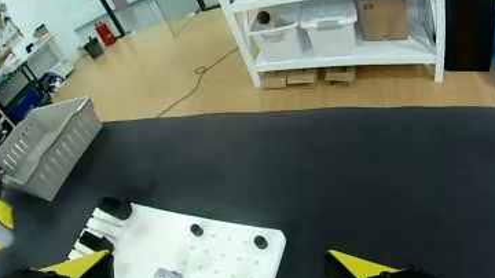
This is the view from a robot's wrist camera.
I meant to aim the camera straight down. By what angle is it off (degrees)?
49
